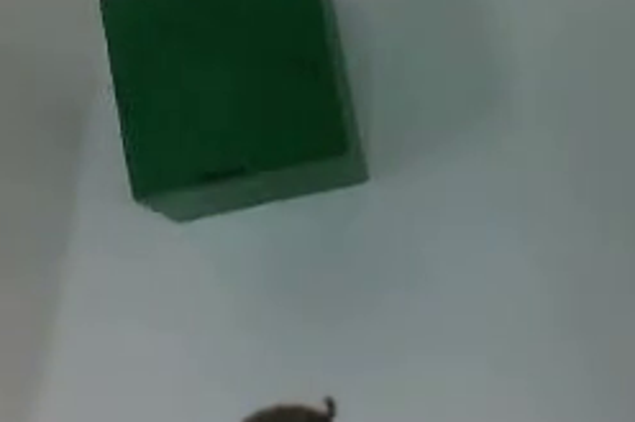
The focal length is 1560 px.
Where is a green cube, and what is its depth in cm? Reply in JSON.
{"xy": [231, 80], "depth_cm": 34.3}
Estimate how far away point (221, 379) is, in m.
0.376
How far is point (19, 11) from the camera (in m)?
0.399
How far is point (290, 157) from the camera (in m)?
0.339
